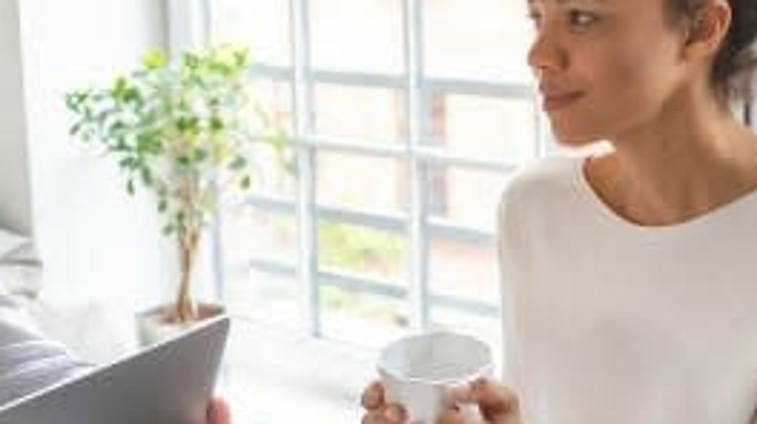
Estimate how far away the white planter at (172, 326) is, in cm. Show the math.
Endpoints: (137, 336), (223, 307)
Actual size ≈ 18.3 cm
Size in pixels = √((223 - 137)² + (336 - 307)²) = 91 px
Focal length ≈ 1620 px
Depth = focal length × actual size / size in pixels = 1620 × 18.3 / 91 = 325.8 cm
